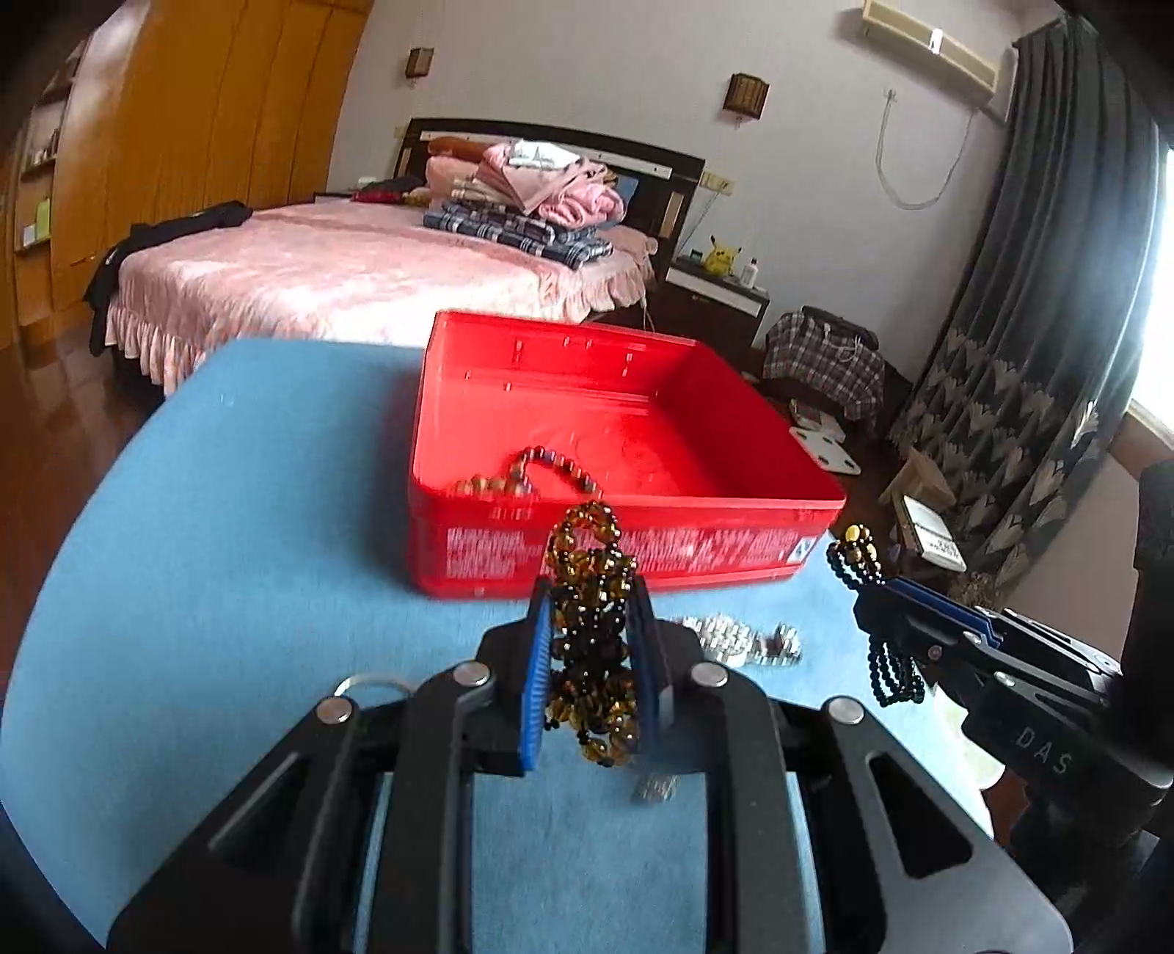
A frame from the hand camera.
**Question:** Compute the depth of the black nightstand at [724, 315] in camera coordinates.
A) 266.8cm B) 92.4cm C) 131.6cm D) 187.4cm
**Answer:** D)

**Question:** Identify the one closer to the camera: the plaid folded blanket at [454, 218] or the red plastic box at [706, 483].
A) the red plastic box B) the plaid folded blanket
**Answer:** A)

